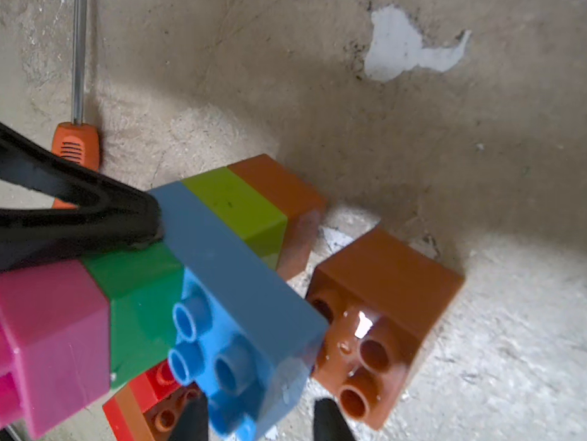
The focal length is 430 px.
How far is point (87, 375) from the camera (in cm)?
9.8
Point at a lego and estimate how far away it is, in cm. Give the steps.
Pixel: (382, 292)
Edges: (325, 387), (407, 246)
Size in the image = √((407 − 325)² + (387 − 246)²) = 163 px
Real size ≈ 4.6 cm
Depth = focal length × real size / size in the image = 430 × 4.6 / 163 = 12.1 cm
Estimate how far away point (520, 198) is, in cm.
11.6
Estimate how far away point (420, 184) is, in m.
0.133
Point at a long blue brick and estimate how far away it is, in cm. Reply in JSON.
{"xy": [252, 332], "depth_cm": 9.5}
